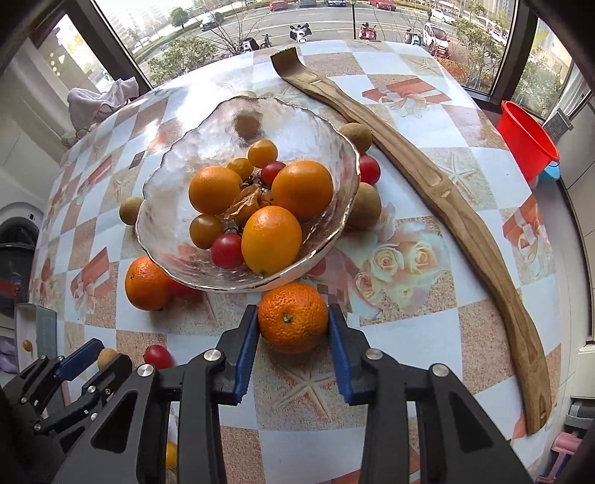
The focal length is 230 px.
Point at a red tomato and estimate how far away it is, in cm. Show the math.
Location: (226, 249)
Edge pixels: (224, 233), (228, 268)
Span in the image = sqrt((228 - 224)**2 + (268 - 233)**2) = 35 px
Physical span ~ 2.1 cm
Depth = focal length * physical span / span in the image = 230 * 2.1 / 35 = 13.8 cm
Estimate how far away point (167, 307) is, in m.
0.147
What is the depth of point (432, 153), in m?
0.148
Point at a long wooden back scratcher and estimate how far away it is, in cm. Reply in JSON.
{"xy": [432, 185], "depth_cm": 12.9}
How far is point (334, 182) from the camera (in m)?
0.128
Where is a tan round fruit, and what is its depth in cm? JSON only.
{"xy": [131, 205], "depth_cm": 16.0}
